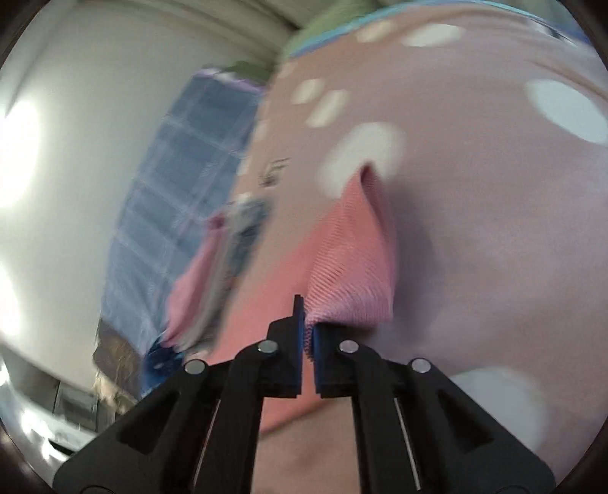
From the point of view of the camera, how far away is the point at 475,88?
0.105 metres

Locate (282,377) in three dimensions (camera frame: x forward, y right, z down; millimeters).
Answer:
(67, -7, 45)

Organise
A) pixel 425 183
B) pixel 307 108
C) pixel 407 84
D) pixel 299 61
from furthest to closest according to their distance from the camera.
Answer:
pixel 299 61, pixel 307 108, pixel 407 84, pixel 425 183

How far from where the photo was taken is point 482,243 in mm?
85

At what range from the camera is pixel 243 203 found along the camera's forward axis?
10.52 inches

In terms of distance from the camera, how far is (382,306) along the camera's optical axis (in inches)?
3.84

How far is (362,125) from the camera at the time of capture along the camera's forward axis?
0.607 feet

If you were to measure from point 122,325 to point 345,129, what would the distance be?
138.5 centimetres

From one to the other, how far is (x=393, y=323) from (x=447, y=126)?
12.6 centimetres

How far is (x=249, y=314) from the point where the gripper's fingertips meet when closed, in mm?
117

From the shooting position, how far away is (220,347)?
268mm

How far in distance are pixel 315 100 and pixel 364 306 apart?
34.6 cm

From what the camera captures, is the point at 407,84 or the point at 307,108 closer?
the point at 407,84

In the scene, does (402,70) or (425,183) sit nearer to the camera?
(425,183)

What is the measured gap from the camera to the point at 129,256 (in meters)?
0.896

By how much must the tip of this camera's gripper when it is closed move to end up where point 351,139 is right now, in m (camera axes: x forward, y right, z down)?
(0.060, 0.040, -0.125)

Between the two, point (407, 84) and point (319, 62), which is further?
point (319, 62)

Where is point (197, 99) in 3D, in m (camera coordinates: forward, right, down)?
(0.857, -0.498, -0.656)

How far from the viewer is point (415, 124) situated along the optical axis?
0.136 m

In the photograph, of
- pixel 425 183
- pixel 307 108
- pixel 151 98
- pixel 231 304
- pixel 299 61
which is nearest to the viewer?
pixel 425 183

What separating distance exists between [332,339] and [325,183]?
144 millimetres

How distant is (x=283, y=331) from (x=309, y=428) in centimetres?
9.4

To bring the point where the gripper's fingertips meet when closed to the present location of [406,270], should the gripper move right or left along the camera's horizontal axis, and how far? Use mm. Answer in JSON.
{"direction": "right", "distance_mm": 52}

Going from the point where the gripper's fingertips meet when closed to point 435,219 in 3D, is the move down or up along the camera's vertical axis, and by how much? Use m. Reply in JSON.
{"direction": "up", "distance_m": 0.047}

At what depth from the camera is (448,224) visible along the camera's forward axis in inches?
3.97

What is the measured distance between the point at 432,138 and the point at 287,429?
22.7 centimetres

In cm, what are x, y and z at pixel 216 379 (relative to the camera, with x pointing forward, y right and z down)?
(6.4, -3.0, 4.7)
